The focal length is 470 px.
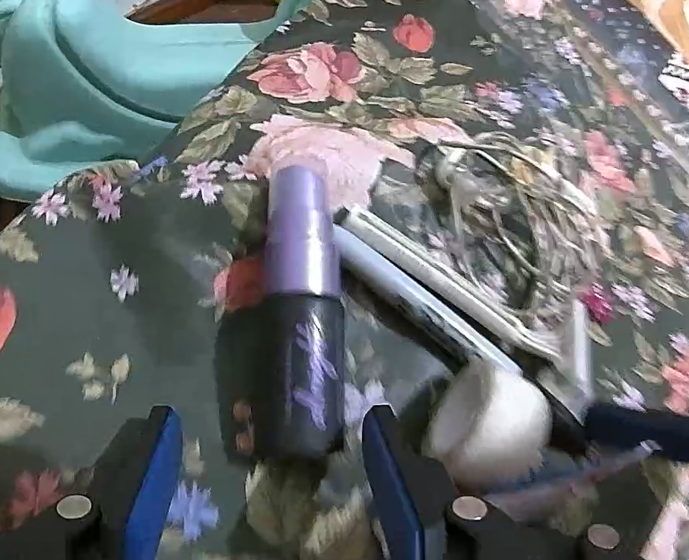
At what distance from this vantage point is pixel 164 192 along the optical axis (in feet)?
0.474

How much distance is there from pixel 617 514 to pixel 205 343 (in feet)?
0.553

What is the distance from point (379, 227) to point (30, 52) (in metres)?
0.489

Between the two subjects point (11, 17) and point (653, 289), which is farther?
point (11, 17)

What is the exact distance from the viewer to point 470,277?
0.171 meters

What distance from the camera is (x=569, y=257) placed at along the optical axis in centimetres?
19.3

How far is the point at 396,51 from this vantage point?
23.5cm

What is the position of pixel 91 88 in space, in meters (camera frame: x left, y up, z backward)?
(0.297, 0.239, -0.473)

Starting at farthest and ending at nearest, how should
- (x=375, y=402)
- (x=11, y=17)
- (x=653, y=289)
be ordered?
(x=11, y=17)
(x=653, y=289)
(x=375, y=402)

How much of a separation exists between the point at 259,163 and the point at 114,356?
0.081 metres

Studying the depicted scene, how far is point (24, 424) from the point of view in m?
0.102

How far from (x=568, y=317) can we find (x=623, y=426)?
4.7 centimetres

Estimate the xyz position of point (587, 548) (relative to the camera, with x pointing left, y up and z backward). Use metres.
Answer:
(-0.045, -0.046, -0.065)

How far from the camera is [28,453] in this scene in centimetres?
9.8

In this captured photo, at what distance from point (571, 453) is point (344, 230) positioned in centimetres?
12.2

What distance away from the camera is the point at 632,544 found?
13.7cm

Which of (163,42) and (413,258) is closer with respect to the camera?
(413,258)

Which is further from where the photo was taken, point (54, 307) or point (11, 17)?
point (11, 17)

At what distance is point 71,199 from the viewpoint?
0.141 m

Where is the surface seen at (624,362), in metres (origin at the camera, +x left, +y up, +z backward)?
(-0.138, -0.037, -0.195)

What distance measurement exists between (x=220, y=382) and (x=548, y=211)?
16.0cm

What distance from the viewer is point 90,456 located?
106 mm

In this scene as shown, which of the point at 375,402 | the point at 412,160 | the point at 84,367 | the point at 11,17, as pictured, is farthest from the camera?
the point at 11,17
